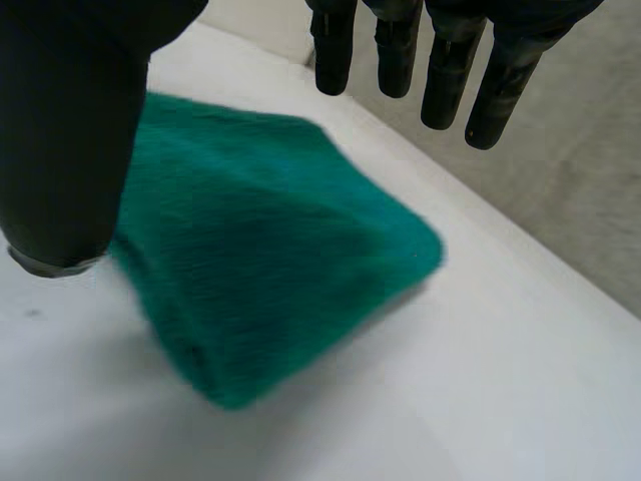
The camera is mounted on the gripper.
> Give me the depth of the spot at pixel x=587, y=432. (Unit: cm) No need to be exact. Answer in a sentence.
The spot at pixel x=587, y=432 is at a depth of 26 centimetres.
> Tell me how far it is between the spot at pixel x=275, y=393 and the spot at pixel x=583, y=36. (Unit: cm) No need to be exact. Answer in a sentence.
In the real scene, the spot at pixel x=275, y=393 and the spot at pixel x=583, y=36 are separated by 69 centimetres, point to point.
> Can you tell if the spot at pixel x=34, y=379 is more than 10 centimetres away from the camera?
Yes.
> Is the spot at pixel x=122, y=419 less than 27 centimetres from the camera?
Yes.
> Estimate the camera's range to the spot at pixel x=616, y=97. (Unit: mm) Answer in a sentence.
In this image, the depth of the spot at pixel x=616, y=97 is roughly 563 millimetres.
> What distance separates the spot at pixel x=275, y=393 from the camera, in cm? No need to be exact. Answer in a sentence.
From where the picture was taken, the spot at pixel x=275, y=393 is about 17 centimetres away.
